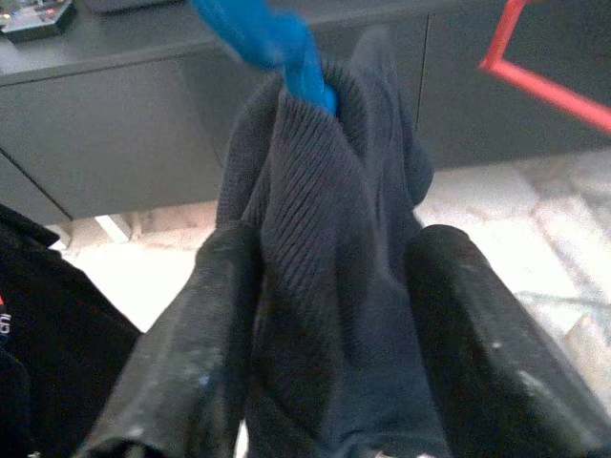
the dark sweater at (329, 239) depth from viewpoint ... 3.2 in.
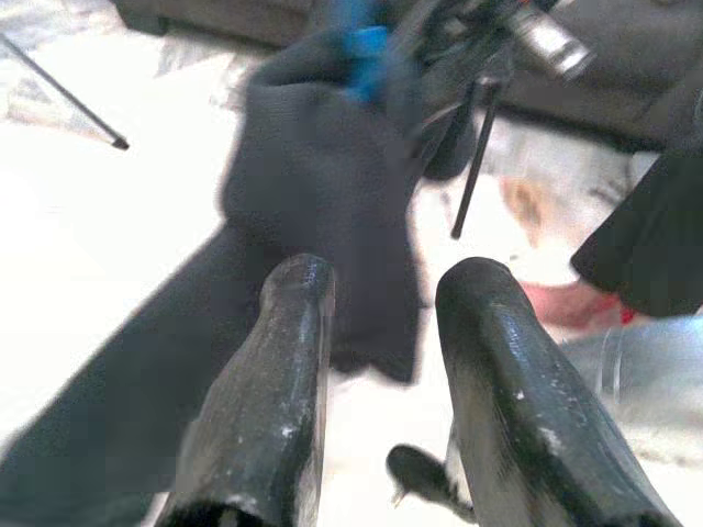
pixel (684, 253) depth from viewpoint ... 23.3 in.
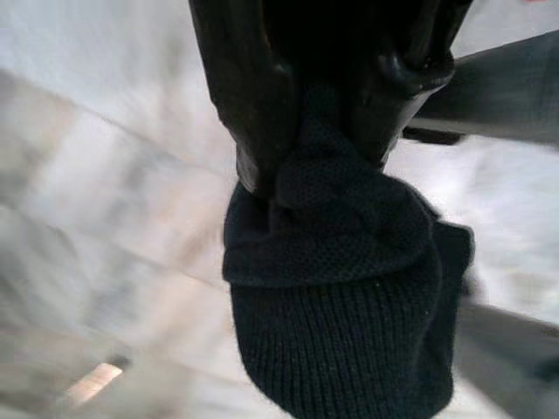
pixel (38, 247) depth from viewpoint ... 33.8 in.
